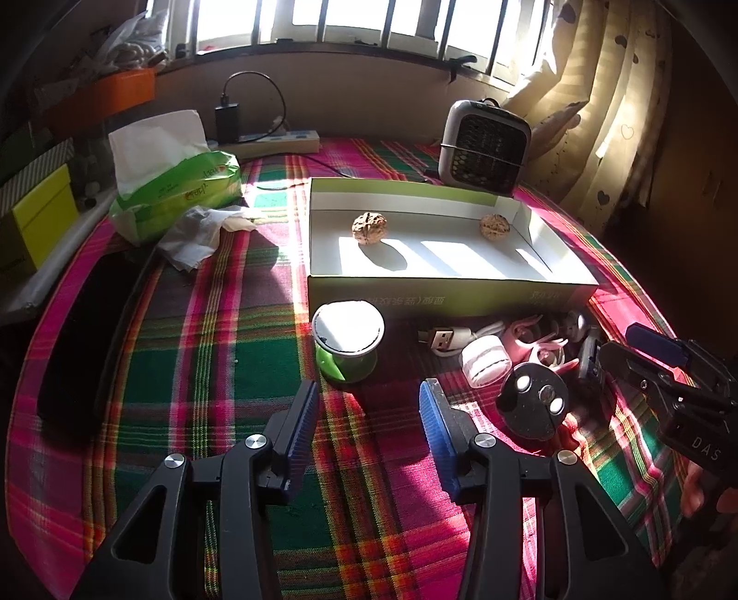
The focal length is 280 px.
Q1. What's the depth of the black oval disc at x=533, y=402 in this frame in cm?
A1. Approx. 13.1 centimeters.

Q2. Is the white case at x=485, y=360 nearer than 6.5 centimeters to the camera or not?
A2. No.

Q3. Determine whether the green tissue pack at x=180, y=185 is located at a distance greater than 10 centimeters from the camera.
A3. Yes.

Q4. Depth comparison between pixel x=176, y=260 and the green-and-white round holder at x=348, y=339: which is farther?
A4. Pixel x=176, y=260.

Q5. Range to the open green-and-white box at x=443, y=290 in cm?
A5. Approx. 16.1 centimeters.

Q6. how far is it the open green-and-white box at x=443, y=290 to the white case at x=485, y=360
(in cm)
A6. Approx. 4.7 centimeters.

